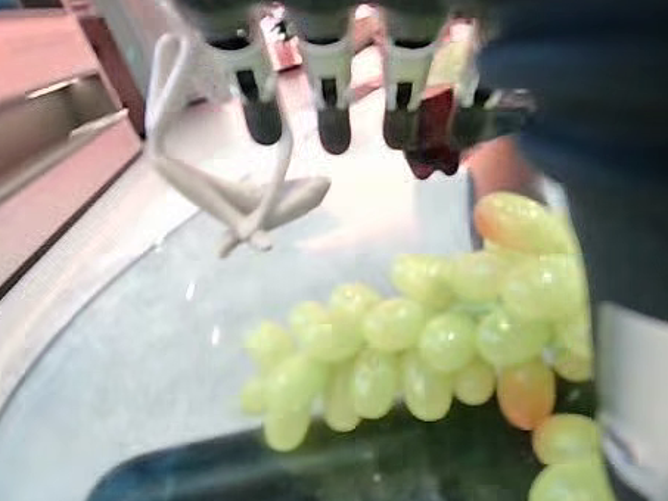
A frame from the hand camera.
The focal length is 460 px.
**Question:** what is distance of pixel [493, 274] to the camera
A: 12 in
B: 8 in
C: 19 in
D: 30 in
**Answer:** B

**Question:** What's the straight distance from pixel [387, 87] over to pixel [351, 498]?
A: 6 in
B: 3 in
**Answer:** A

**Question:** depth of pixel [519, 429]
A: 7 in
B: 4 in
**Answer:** A

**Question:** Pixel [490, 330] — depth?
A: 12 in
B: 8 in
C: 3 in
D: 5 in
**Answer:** B

